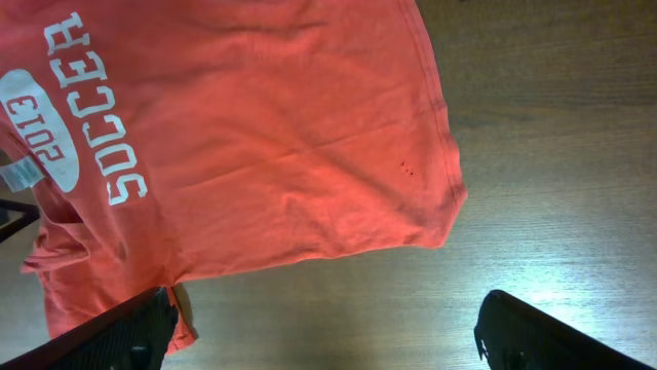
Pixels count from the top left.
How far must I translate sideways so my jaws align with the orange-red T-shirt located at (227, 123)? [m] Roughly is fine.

left: 0.11 meters

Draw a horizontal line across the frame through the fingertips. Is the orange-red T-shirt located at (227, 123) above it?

yes

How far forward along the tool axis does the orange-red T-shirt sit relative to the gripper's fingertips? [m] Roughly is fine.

0.29 meters

